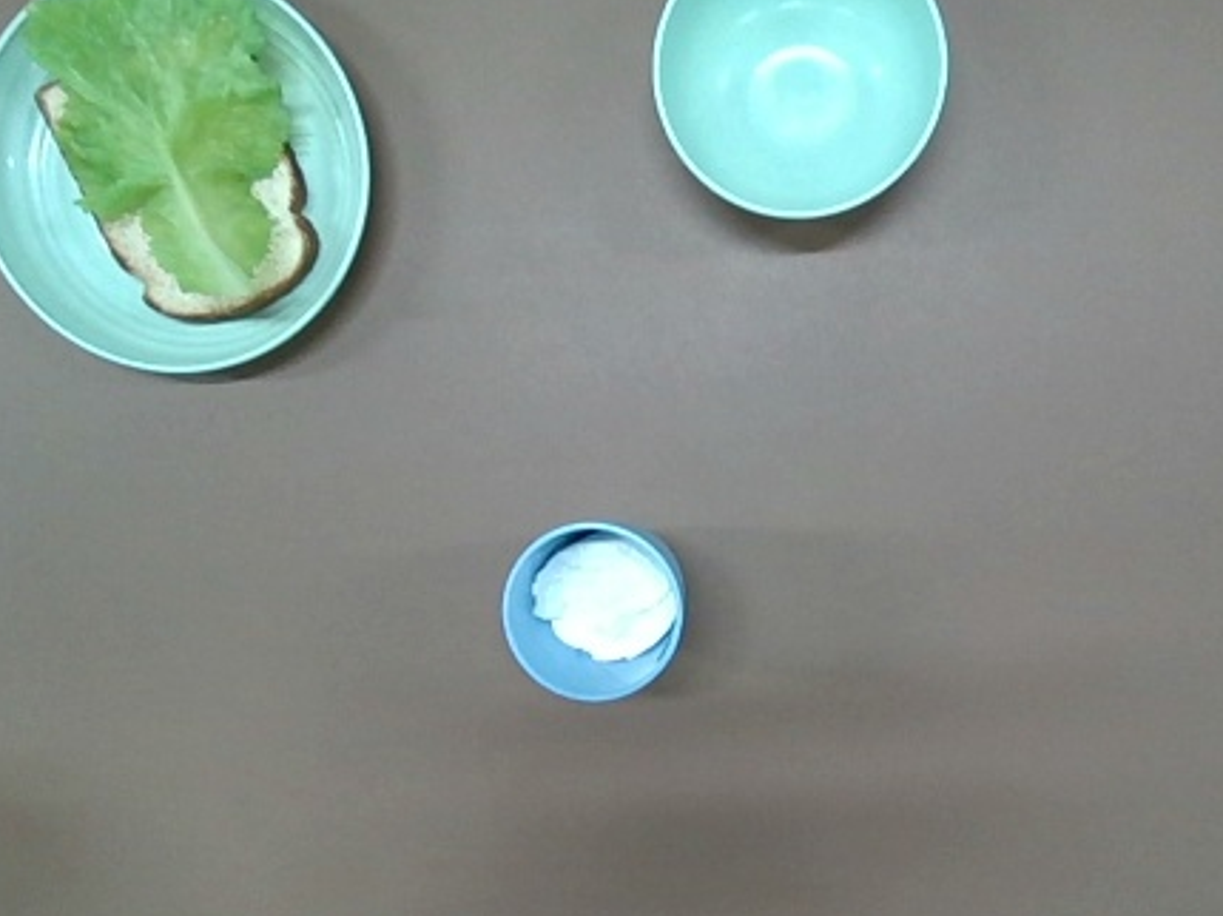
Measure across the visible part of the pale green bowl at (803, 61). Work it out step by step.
Actual size ≈ 13.7 cm
Opposite edges: (652, 68), (948, 68)
Apparent size = 948 − 652 = 296 px
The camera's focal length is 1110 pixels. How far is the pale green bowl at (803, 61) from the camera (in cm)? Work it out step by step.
Distance = focal length × actual size / apparent size = 1110 × 13.7 / 296 = 51.4 cm
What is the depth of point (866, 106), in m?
0.541
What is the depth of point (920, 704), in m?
0.588
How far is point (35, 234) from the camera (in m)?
0.553
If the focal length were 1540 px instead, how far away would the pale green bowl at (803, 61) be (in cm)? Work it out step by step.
Distance = focal length × actual size / apparent size = 1540 × 13.7 / 296 = 71.3 cm
